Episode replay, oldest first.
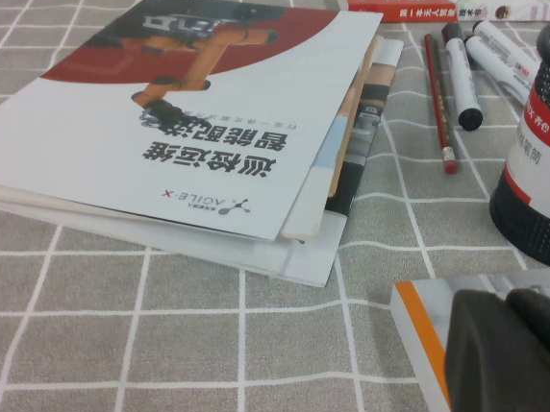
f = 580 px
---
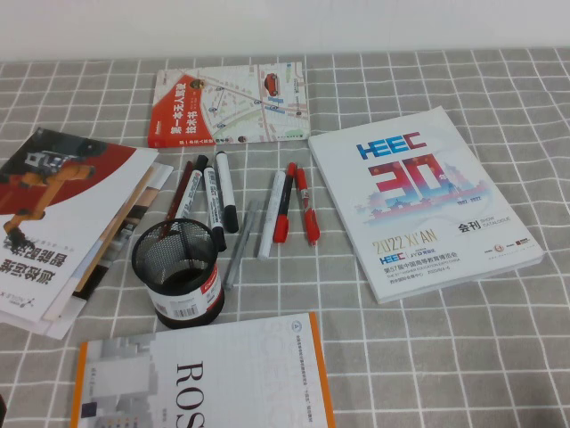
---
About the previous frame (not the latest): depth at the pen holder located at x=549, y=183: 0.274 m.
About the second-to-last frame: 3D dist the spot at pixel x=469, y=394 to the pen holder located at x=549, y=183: 0.201 m.
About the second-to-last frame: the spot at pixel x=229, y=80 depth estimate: 0.408 m.
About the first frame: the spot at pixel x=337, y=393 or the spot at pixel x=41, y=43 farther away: The spot at pixel x=41, y=43.
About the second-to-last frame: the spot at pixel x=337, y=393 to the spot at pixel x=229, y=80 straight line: 0.243 m.
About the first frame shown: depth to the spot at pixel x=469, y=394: 0.101 m.
